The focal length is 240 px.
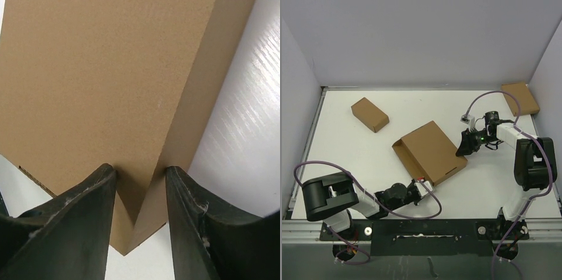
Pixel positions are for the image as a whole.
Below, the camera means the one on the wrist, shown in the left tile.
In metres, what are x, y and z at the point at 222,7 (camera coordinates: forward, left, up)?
(0.123, -0.043, 0.069)

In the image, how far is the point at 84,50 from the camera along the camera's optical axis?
0.158 metres

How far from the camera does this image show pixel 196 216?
0.070 meters

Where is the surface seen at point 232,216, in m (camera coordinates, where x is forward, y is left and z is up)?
(0.068, -0.026, -0.022)

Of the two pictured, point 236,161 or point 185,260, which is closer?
point 185,260

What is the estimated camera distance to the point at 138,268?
22.4 centimetres

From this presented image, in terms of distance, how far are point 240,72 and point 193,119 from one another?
0.162 feet

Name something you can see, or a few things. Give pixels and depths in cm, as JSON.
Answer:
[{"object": "box", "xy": [97, 72], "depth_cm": 15.3}]

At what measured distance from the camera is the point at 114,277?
240mm

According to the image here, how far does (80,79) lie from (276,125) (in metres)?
0.132

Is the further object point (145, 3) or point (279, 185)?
point (279, 185)

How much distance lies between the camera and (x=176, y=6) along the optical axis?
0.124 metres

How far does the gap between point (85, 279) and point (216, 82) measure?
0.444ft

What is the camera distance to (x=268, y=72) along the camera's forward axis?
0.508ft

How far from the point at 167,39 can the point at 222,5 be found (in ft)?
0.107

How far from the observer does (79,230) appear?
0.065 metres

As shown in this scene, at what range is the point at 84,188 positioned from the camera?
0.325 ft

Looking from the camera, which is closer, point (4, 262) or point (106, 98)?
point (4, 262)
